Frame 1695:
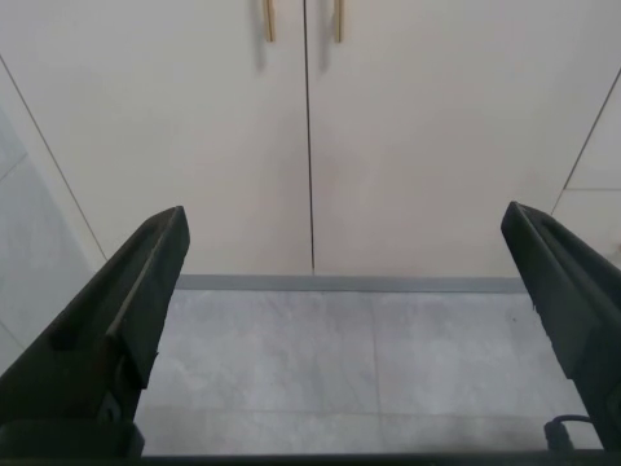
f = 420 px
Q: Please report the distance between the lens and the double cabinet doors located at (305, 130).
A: It's about 61.4 centimeters away.
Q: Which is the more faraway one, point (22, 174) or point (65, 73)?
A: Point (22, 174) lies farther out.
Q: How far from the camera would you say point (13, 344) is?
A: Point (13, 344) sits about 62.4 centimeters away.
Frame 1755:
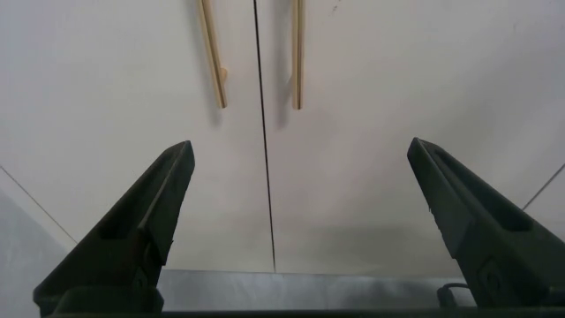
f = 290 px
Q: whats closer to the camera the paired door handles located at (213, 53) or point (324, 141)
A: It's the paired door handles located at (213, 53).
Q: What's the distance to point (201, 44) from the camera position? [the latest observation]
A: Estimated at 26.2 centimeters.
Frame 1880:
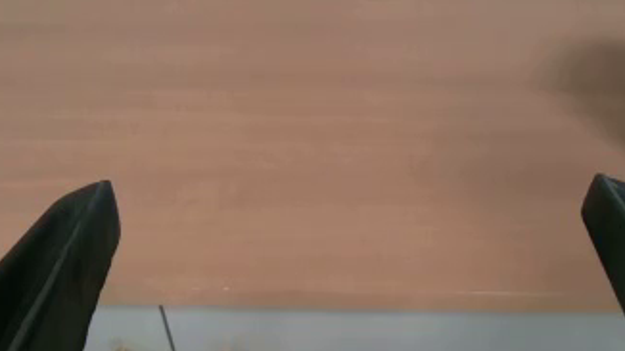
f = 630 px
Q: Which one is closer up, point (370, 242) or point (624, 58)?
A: Pretty sure it's point (370, 242).
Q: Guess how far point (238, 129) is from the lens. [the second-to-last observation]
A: I'd estimate 33.1 centimeters.
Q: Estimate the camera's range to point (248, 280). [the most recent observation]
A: It's roughly 40.8 centimeters from the lens.
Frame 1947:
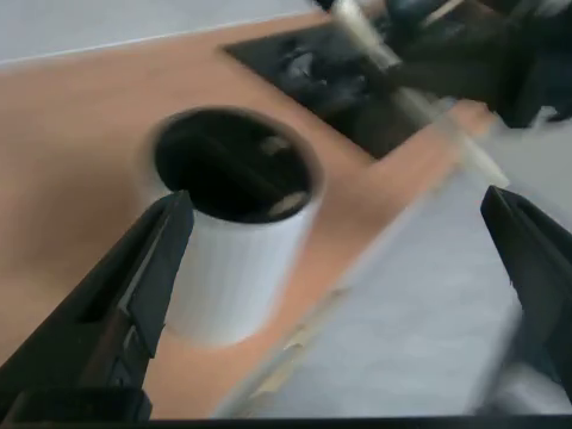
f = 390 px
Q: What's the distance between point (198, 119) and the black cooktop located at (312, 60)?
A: Best guess: 68.3 centimeters.
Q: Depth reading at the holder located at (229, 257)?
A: 27.9 centimeters or so.
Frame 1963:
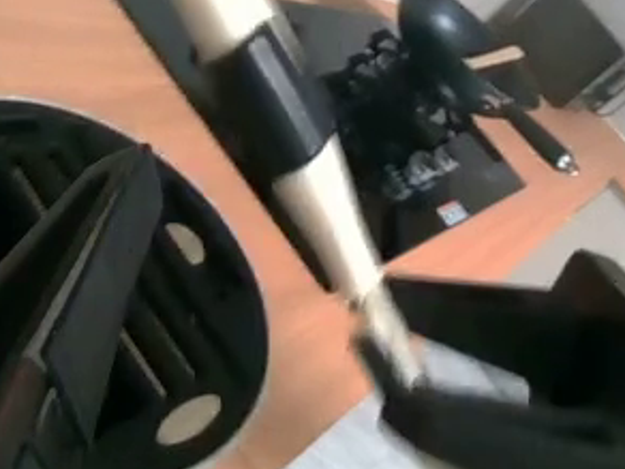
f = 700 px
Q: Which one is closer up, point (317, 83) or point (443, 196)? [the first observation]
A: Point (317, 83) sits closer.
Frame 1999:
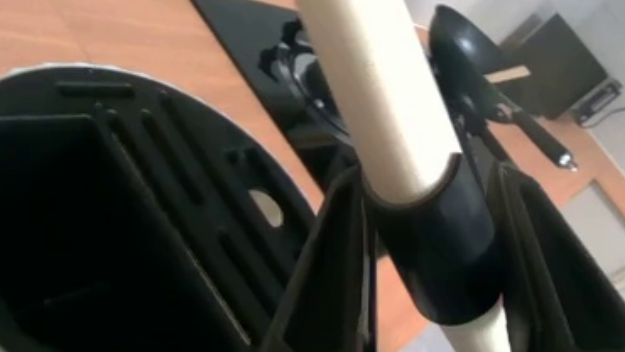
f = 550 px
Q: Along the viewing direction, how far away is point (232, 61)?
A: 66.5 centimeters.
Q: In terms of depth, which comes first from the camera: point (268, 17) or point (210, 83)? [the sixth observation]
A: Point (210, 83) sits closer.
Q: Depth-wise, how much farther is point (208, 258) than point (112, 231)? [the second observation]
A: 49.3 centimeters more distance.
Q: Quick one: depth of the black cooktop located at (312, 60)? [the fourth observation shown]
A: Estimated at 91.1 centimeters.
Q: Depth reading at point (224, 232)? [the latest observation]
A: About 19.2 centimeters.
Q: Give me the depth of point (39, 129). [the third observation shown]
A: About 54.8 centimeters.
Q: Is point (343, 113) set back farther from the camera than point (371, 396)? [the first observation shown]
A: no
